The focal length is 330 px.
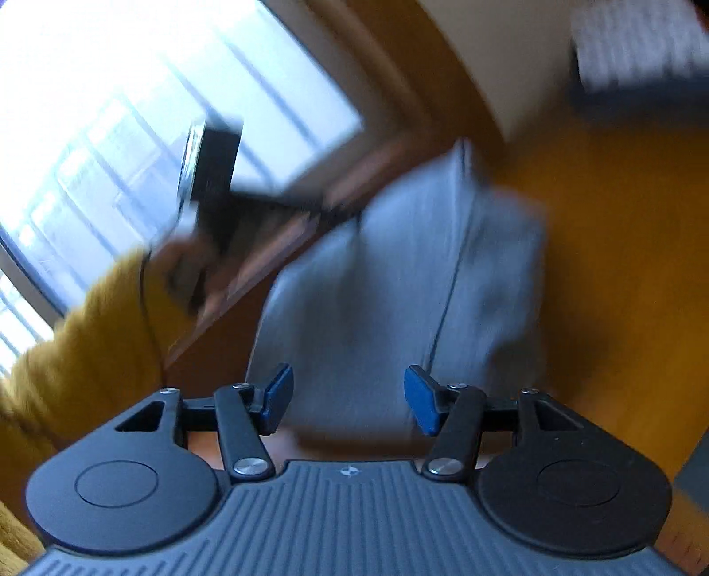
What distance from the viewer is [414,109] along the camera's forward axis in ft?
1.442

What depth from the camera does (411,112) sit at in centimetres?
45.8

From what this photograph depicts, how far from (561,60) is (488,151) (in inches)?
13.60

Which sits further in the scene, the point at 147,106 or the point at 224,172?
the point at 147,106

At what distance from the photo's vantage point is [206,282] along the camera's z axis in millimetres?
286

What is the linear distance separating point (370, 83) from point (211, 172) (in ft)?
1.123

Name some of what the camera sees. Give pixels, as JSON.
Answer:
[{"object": "mustard sleeve", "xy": [84, 350]}, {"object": "grey garment", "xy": [399, 284]}]

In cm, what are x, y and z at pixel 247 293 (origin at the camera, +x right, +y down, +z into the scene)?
(-13.0, -0.6, 41.4)

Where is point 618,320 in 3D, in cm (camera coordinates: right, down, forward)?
(18.2, 1.5, 17.6)

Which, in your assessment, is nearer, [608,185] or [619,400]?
[619,400]

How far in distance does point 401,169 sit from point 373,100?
15.4 cm

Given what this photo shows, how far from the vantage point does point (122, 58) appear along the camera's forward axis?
0.349 m

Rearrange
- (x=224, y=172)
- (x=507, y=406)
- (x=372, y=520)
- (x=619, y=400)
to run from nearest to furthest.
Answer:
(x=372, y=520), (x=507, y=406), (x=619, y=400), (x=224, y=172)

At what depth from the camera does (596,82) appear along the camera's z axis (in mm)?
292

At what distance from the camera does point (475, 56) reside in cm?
40.1

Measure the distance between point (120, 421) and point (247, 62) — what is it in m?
0.548

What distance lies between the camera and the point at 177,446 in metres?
0.061

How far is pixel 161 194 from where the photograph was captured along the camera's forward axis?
1.558ft
